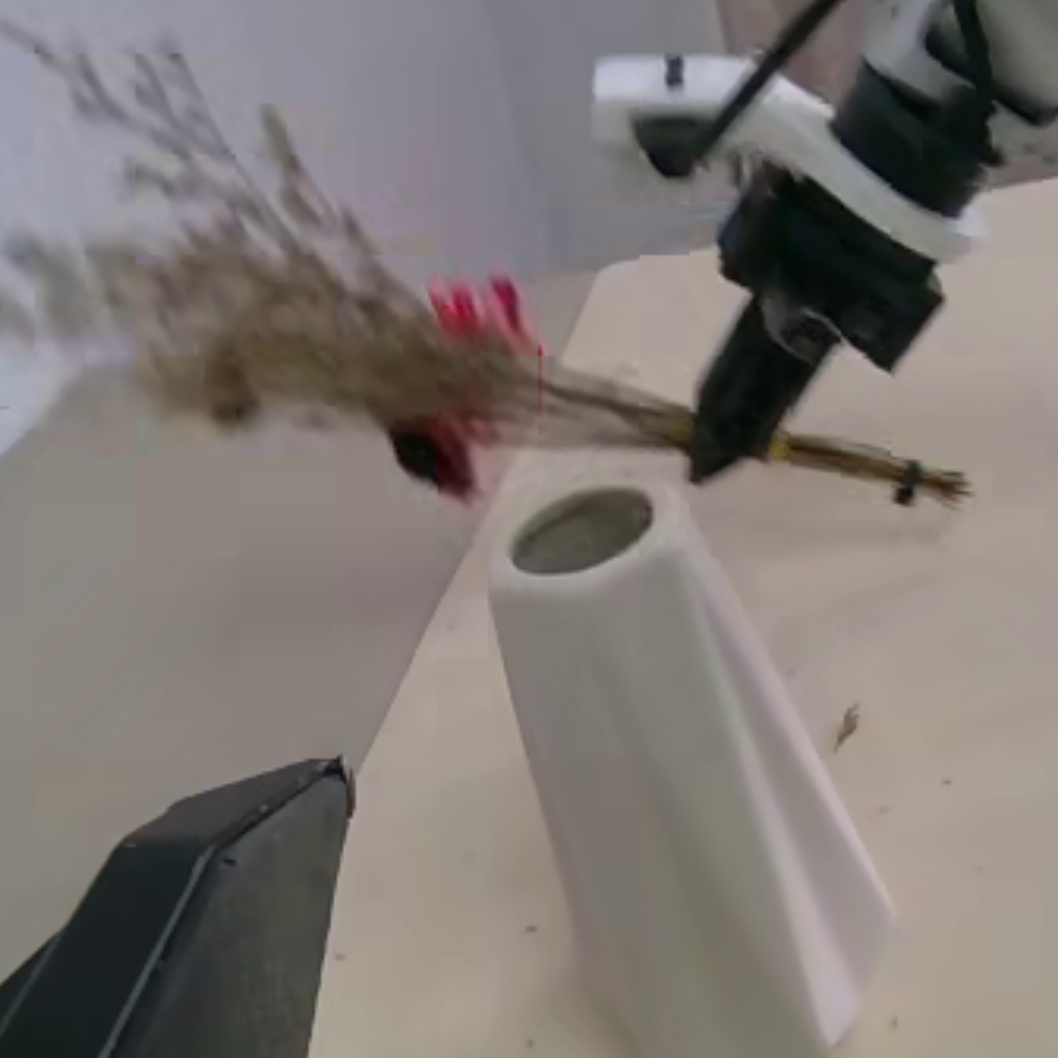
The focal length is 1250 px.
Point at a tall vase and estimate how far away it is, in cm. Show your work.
Position in the image: (688, 798)
Edges: (549, 835), (798, 716)
Apparent size = √((798 − 549)² + (835 − 716)²) = 276 px
Physical size ≈ 6.1 cm
Depth = focal length × physical size / apparent size = 1250 × 6.1 / 276 = 27.6 cm
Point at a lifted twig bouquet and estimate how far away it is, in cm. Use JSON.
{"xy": [256, 297], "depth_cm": 34.7}
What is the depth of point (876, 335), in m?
0.382
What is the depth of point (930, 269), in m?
0.369
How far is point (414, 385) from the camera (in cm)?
36.8
